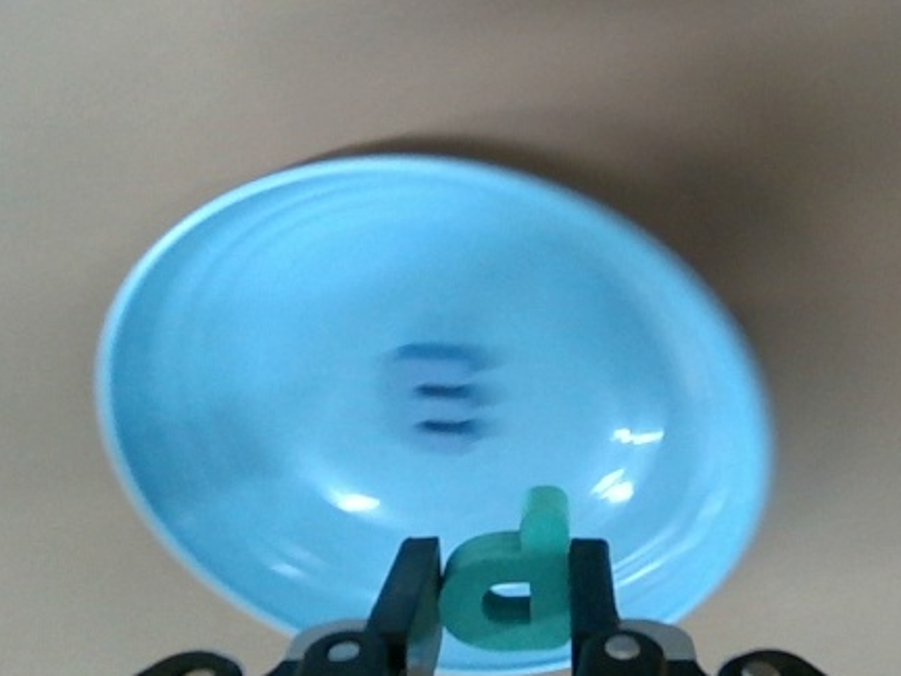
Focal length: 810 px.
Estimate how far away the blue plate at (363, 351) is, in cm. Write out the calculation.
Actual size ≈ 18.7 cm
Edge pixels: (99, 400), (758, 382)
Size in pixels = √((758 − 99)² + (400 − 382)²) = 659 px
Distance = focal length × actual size ÷ size in pixels = 810 × 18.7 ÷ 659 = 23.0 cm
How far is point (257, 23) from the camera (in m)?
0.202
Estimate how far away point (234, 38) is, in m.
0.204
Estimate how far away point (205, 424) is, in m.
0.253
